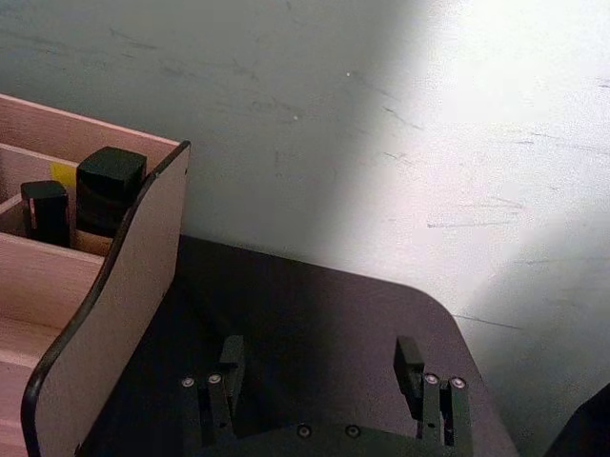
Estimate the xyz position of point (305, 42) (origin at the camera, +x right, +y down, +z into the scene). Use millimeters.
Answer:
(2, -166, 331)

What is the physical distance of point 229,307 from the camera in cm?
34.2

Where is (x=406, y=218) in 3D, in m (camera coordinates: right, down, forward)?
(0.117, -0.012, 0.425)

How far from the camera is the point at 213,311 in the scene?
33.2cm

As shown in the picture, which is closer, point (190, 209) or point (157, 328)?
point (157, 328)

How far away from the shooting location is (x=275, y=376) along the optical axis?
296 millimetres

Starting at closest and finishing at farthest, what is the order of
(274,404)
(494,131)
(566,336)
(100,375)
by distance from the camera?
1. (100,375)
2. (274,404)
3. (494,131)
4. (566,336)

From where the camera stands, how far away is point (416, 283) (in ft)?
1.553

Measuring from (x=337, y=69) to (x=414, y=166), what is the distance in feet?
0.418

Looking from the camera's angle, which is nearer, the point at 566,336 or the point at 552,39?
the point at 552,39

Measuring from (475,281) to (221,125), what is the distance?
358 millimetres

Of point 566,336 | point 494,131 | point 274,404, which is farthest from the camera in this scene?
point 566,336

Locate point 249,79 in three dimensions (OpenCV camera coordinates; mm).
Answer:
(-50, -139, 347)

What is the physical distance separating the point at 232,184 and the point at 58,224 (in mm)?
201

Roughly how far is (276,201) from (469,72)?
22.7 cm

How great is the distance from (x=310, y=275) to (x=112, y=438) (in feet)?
0.791

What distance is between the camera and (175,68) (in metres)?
0.342

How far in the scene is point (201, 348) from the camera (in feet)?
0.972

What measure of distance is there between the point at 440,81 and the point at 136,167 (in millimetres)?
281

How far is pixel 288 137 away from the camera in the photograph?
1.235 ft

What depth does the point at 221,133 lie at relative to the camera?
1.226ft

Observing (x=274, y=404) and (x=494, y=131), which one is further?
(x=494, y=131)

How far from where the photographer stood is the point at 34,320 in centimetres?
22.5
